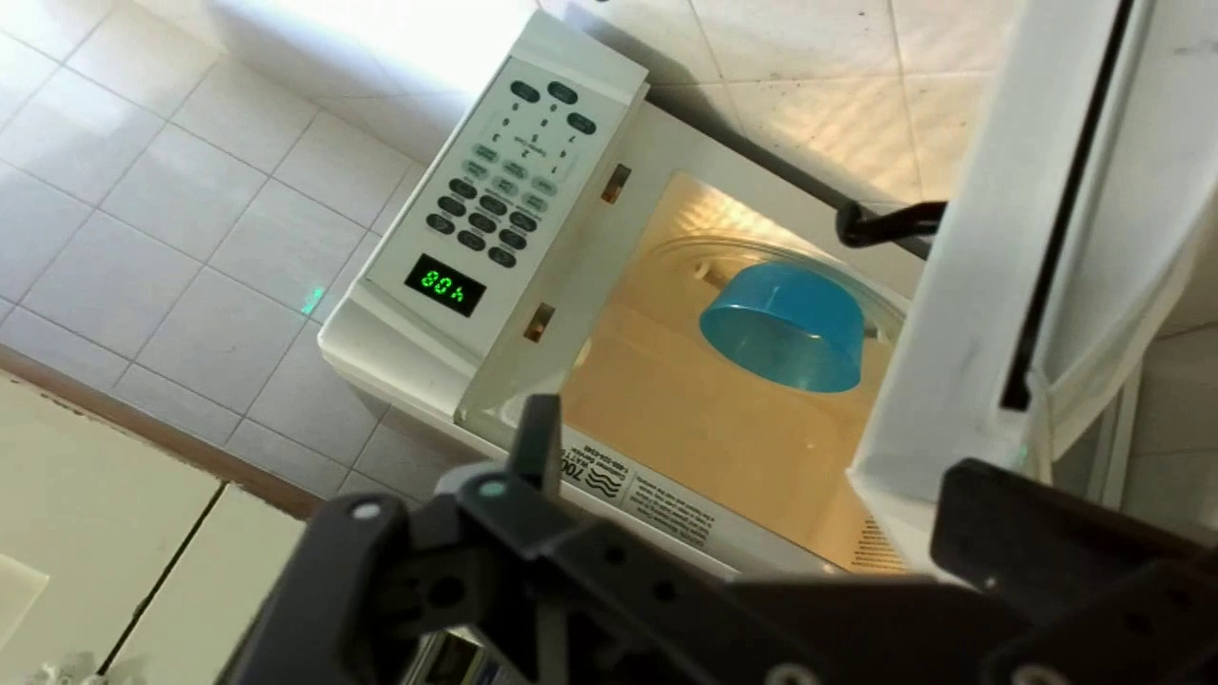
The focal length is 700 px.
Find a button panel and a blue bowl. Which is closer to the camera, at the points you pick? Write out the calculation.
Button panel: at (503, 176), depth ≈ 39.1 cm
Blue bowl: at (789, 327), depth ≈ 46.7 cm
Comparison: 39.1 < 46.7
Closer: button panel
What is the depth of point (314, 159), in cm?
72.8
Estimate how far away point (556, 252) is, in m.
0.400
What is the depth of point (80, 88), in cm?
69.7
